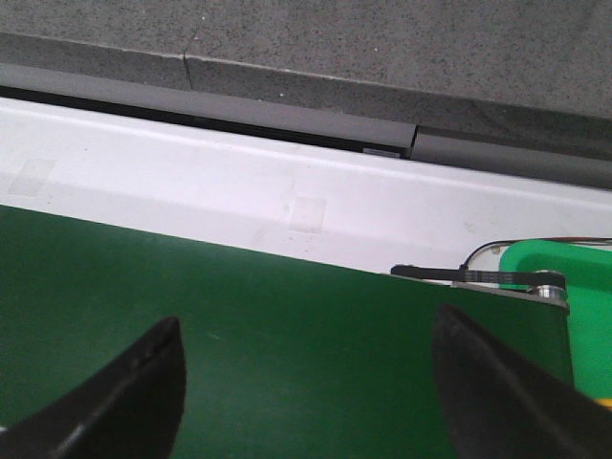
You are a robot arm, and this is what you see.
In this picture, the green tray @ column 585, row 265 is left of the gripper or right?
Right.
How far in the gripper's pointing direction does the green tray @ column 585, row 265 lie beyond the fingertips (cm)? Round it.
Approx. 25 cm.
